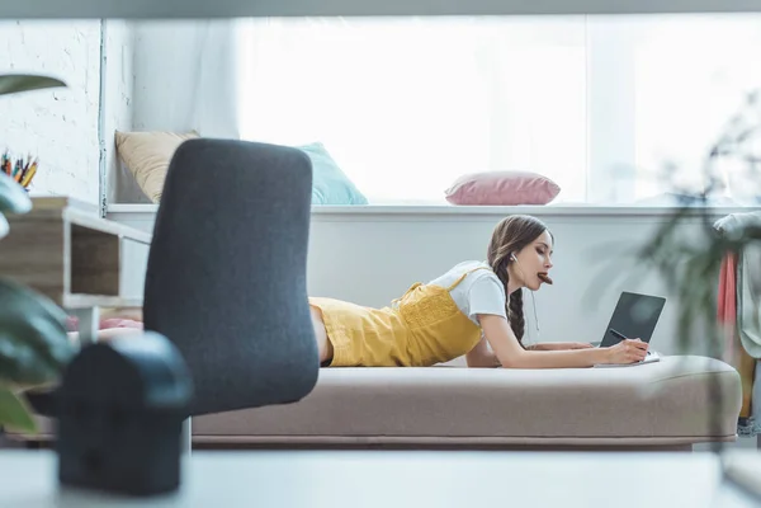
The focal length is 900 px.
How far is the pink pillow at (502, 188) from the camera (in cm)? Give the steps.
Edge pixels: (444, 191), (560, 191)
Actual size ≈ 40.3 cm
Size in pixels = 560 - 444 = 116 px
Depth = focal length * actual size / size in pixels = 900 * 40.3 / 116 = 312.7 cm
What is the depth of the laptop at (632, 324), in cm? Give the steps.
Edge pixels: (652, 296), (641, 362)
Actual size ≈ 18.2 cm
Size in pixels = sqrt((652 - 641)^2 + (362 - 296)^2) = 67 px
Depth = focal length * actual size / size in pixels = 900 * 18.2 / 67 = 244.5 cm
